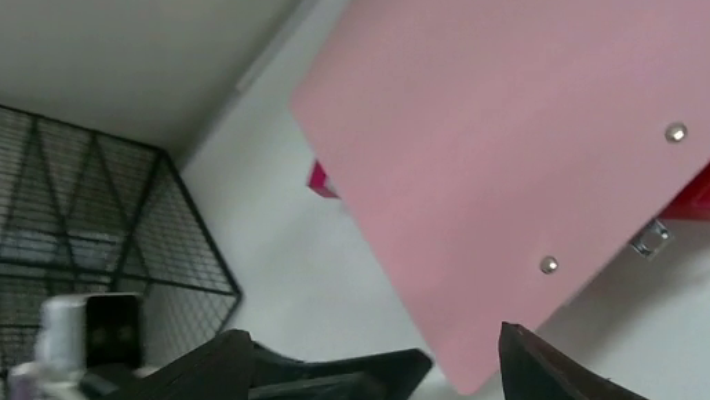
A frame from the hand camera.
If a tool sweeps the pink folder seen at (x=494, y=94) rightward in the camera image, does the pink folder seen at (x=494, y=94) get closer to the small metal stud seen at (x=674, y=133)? yes
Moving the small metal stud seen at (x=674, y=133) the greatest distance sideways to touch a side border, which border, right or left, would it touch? left
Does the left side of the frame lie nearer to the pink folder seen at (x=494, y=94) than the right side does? no
